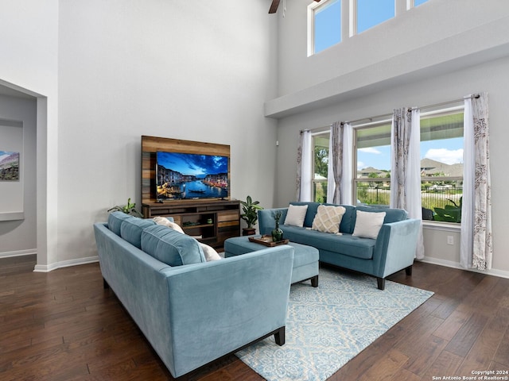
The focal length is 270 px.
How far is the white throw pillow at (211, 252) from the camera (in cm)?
196.5
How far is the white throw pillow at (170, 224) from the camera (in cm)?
284.4
